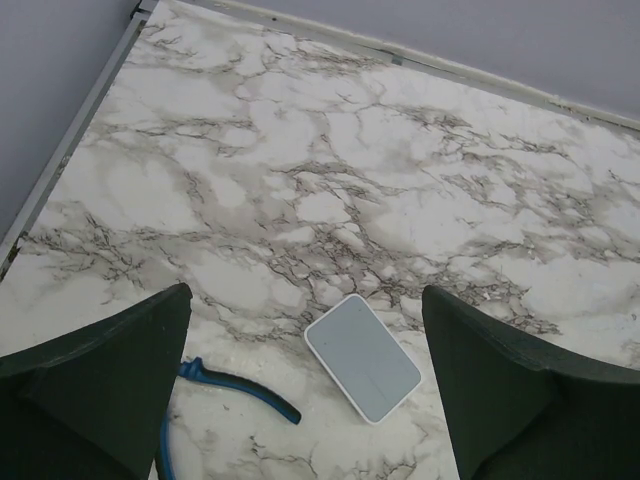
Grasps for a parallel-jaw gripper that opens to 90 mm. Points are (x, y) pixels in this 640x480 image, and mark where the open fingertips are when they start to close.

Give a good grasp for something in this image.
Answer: [[238, 404], [254, 368]]

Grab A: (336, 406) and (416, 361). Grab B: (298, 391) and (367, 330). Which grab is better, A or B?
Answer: A

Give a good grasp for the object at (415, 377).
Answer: [[322, 389], [393, 329]]

